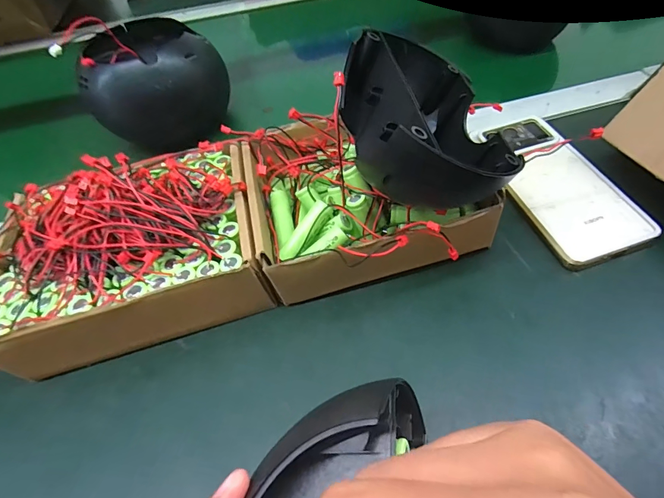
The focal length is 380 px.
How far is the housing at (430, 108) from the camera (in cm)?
24.4
